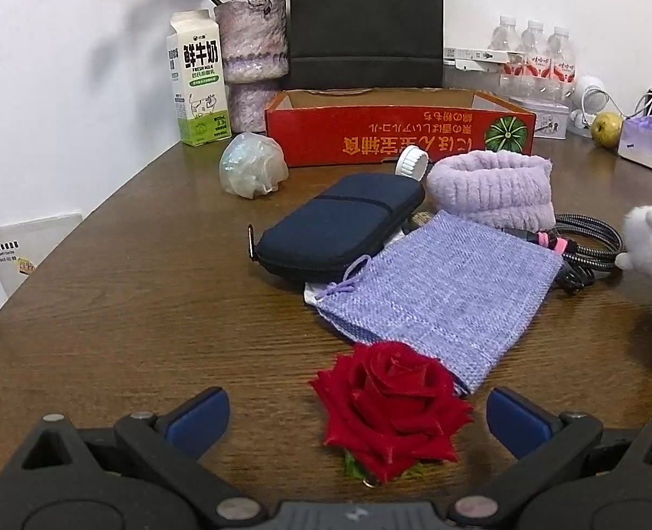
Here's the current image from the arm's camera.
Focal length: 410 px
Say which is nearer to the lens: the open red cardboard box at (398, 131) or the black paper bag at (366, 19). open red cardboard box
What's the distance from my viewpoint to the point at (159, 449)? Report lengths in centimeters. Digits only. 7.7
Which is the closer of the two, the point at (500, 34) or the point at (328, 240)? point at (328, 240)
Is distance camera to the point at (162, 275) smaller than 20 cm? nope
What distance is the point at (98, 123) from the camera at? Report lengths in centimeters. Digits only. 77.1
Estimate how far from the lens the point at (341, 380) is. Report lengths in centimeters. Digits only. 14.7
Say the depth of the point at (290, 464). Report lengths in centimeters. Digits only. 14.6
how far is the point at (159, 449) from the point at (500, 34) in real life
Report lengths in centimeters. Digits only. 84.5
